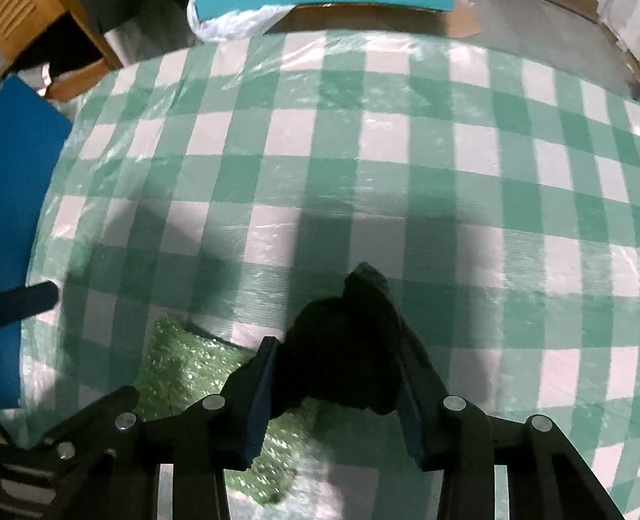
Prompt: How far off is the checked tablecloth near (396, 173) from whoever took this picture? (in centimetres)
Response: I'd say 17.0 cm.

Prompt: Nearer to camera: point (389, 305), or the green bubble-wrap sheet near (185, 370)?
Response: Point (389, 305) is the nearer one.

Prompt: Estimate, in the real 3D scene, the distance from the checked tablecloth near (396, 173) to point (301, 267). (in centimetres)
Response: ~7.8 cm

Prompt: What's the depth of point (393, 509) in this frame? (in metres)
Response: 0.120 m.

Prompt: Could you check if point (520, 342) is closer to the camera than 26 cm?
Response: Yes

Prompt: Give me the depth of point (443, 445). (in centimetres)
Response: About 6.1 cm.

